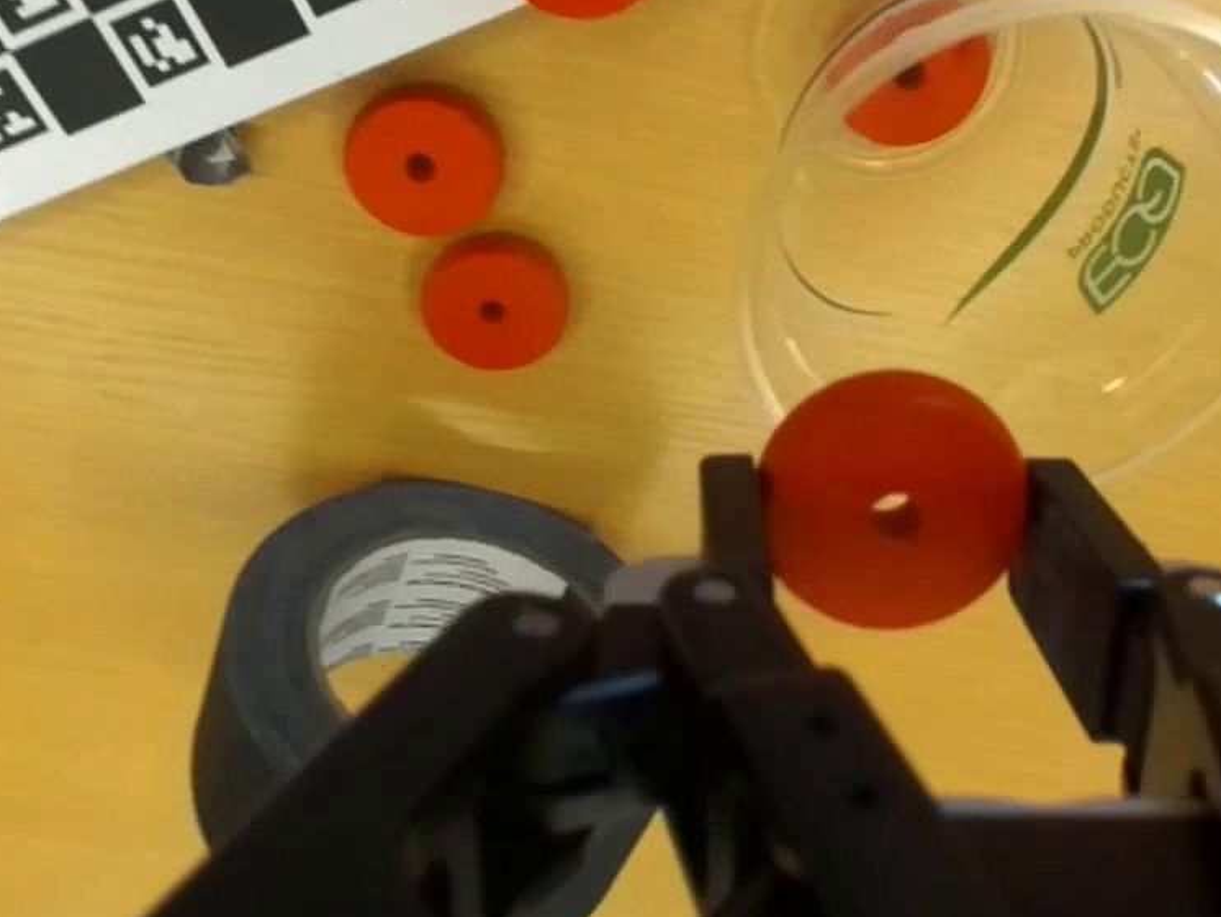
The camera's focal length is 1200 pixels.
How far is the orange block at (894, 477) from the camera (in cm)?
16.7
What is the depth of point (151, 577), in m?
0.36
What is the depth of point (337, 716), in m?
0.27
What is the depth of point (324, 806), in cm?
9.3
